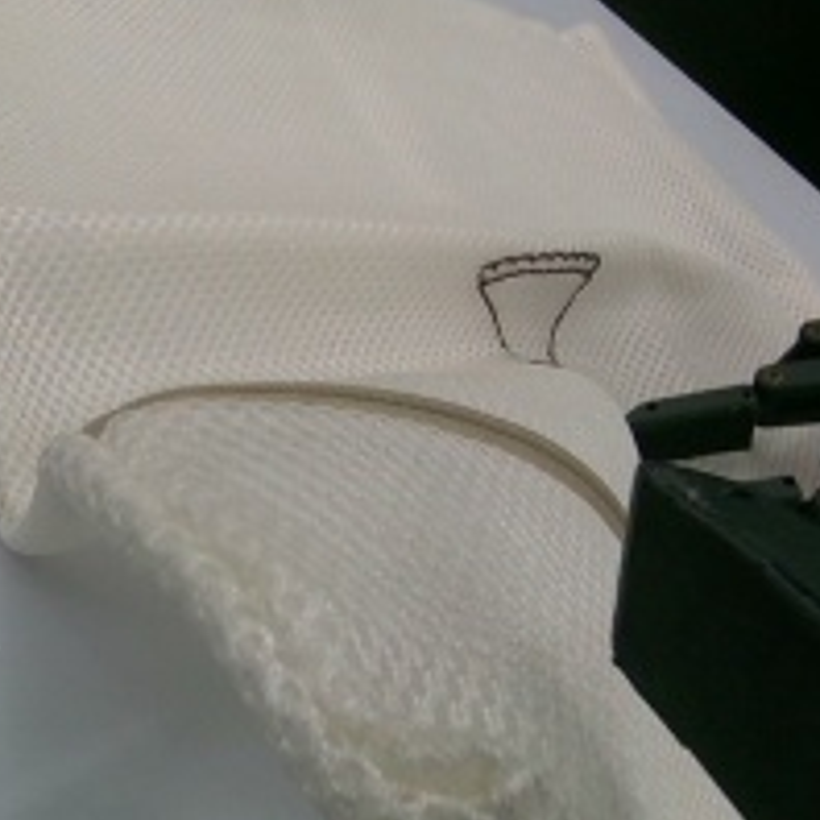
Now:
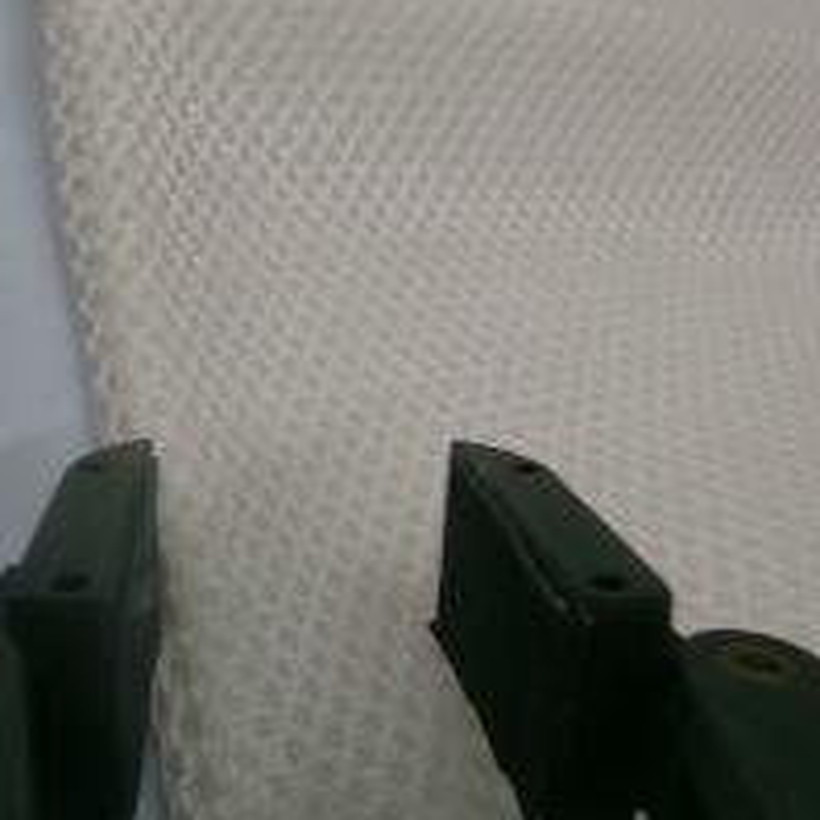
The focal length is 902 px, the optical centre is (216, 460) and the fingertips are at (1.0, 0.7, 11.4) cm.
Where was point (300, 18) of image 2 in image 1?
[92, 256]
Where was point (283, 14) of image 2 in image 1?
[82, 255]
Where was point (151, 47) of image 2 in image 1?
[7, 291]
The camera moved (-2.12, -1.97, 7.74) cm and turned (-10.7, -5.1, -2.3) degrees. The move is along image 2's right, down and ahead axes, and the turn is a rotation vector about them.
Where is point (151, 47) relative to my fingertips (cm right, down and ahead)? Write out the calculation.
In image 1: (7, 291)
Lens distortion: small
Without the rotation = (7, 291) rotated by (10.7, 5.1, 2.3) degrees = (92, 105)
Disparity in x = 92 - 151 = -59 px
Pixels from centre = 92 - 216 = -124 px
Depth = (focal length * move right - pixels from centre * move ahead) / disparity = (902 * (-2.12) - (-124) * 7.74) / (-59) = (-1912.24 - (-959.76)) / (-59) = -952.48 / (-59) = 16.1 cm
Right of the camera = (x - centre x) * depth / focal length = (151 - 216) * 16.1 / 902 = -1.2 cm
Down from the camera = (y - centre y) * depth / focal length = (47 - 460) * 16.1 / 902 = -7.4 cm
From the fingertips = (right, down, depth) - fingertips = (-1.2, -7.4, 16.1) - (1.0, 0.7, 11.4) = (-2.2, -8.1, 4.7) cm
Between the fingers? no
